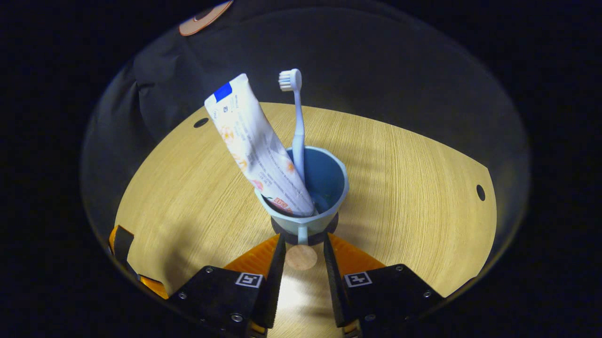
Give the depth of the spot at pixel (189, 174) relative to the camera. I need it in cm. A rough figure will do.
30
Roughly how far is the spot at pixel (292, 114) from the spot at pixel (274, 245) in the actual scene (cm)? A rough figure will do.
37
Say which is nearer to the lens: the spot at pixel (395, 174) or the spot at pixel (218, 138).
spot at pixel (395, 174)
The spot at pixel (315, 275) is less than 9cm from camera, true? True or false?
False
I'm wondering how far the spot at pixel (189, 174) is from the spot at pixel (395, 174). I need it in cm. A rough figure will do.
46
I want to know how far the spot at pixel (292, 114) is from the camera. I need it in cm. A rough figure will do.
38
